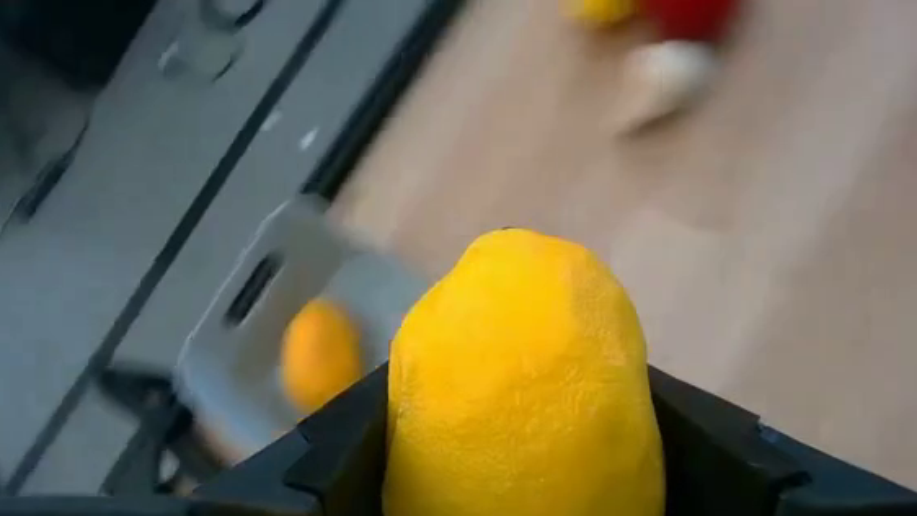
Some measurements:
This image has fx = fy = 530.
How far off is the yellow lemon seen at <519, 410> from whoever took this picture? Spell it out.
=> seven centimetres
